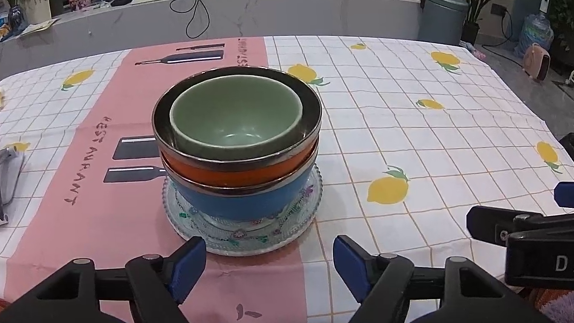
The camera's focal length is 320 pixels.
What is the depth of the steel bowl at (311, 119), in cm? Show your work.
Real size: about 12.3 cm
Edge pixels: (152, 119), (321, 119)
Size in the image = 321 - 152 = 169 px
Distance from the camera = focal length * real size / size in the image = 320 * 12.3 / 169 = 23.3 cm
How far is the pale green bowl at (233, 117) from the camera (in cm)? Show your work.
Real size: about 9.6 cm
Edge pixels: (170, 124), (302, 110)
Size in the image = sqrt((302 - 170)^2 + (124 - 110)^2) = 133 px
Distance from the camera = focal length * real size / size in the image = 320 * 9.6 / 133 = 23.1 cm
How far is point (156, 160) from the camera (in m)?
0.35
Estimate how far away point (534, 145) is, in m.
0.38
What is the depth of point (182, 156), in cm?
19.9
